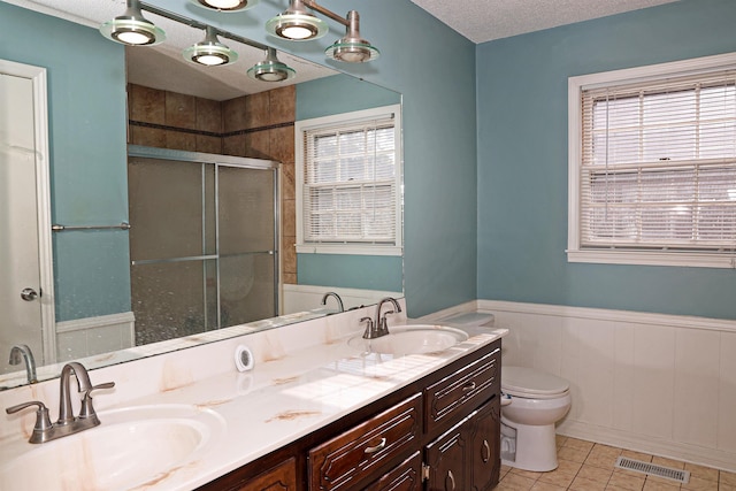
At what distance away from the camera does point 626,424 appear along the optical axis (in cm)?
325

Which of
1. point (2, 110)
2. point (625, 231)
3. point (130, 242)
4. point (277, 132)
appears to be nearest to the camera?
point (2, 110)

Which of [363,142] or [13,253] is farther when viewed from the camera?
[363,142]

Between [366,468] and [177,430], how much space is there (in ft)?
1.92

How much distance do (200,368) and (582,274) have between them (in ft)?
8.18

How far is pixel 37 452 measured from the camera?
1188 mm

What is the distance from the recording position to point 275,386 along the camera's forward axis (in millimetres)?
1666

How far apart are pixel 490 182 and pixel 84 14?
2.76 metres

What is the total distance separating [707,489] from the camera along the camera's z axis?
274 centimetres

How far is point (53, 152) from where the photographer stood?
55.3 inches

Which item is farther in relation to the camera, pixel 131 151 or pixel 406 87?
pixel 406 87

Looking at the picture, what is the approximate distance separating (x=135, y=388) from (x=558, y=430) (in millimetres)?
2817

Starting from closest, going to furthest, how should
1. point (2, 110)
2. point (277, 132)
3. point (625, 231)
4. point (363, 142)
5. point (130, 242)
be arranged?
1. point (2, 110)
2. point (130, 242)
3. point (277, 132)
4. point (363, 142)
5. point (625, 231)

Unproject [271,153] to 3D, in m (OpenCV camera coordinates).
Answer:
(-0.38, -0.37, 2.12)

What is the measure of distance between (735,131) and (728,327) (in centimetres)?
108

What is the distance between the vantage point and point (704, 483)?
2809 mm

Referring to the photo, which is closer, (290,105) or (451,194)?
(290,105)

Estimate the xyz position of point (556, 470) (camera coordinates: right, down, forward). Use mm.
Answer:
(1058, 1268, 2980)

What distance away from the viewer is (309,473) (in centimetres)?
140

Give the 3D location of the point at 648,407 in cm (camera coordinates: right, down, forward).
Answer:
(168, 97, 318)

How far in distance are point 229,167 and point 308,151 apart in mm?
464

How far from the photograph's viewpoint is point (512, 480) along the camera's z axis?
2885 millimetres

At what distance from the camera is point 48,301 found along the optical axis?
141 cm
